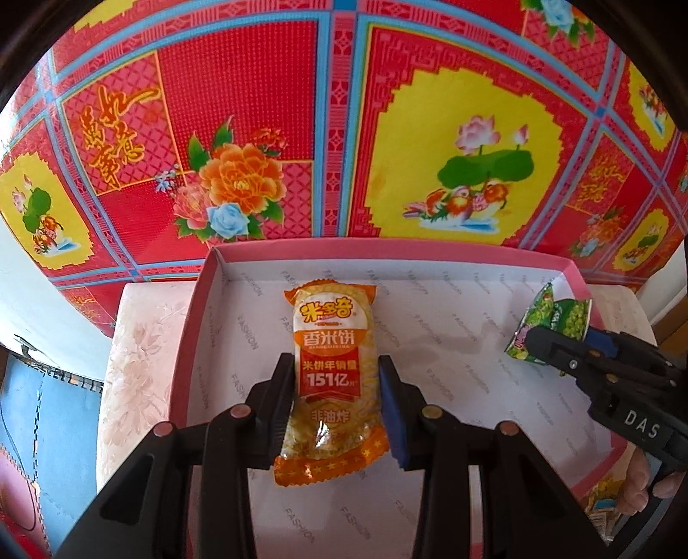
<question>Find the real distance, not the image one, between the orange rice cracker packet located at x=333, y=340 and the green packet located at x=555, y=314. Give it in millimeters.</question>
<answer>about 141 mm</answer>
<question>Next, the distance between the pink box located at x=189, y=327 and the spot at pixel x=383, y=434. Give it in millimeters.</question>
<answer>about 102 mm</answer>
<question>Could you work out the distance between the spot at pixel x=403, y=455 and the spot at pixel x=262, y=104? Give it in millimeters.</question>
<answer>about 135 mm</answer>
